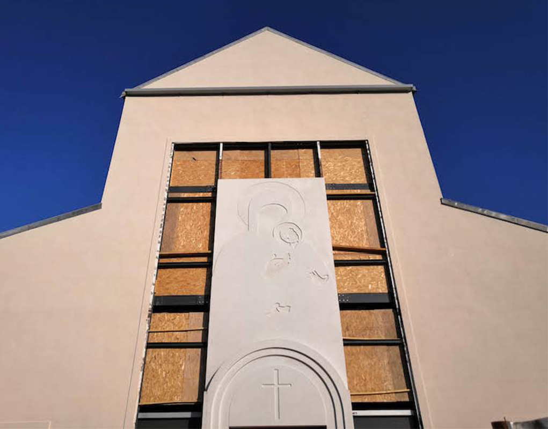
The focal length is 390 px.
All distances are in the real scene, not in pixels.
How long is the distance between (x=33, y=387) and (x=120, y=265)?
7.08 feet

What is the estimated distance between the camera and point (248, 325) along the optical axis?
614cm

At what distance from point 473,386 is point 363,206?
3.49 meters

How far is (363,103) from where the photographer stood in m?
9.05

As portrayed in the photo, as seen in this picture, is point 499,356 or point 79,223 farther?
point 79,223

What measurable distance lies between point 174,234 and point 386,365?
14.1ft

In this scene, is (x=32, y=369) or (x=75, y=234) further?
(x=75, y=234)

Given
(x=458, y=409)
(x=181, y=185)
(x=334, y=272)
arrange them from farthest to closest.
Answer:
(x=181, y=185)
(x=334, y=272)
(x=458, y=409)

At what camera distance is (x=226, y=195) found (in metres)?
7.55

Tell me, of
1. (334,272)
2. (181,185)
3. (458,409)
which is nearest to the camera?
(458,409)

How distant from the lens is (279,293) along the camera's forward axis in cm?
643

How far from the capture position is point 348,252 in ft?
23.2

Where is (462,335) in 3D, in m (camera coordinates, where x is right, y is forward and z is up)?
(2.97, 6.15, -1.91)

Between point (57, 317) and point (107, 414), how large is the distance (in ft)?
5.82

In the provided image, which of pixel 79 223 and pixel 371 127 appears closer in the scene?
pixel 79 223

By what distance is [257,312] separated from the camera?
246 inches

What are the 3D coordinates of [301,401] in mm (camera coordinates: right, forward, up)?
(399, 5590, -2679)

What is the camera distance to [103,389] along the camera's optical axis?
574cm

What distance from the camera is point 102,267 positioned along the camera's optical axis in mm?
6770

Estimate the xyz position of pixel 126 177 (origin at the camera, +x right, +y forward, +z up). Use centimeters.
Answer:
(-296, 789, 74)

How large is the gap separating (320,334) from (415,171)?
13.0 ft

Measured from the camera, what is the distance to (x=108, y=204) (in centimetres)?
755

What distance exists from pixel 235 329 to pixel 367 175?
4.13 metres
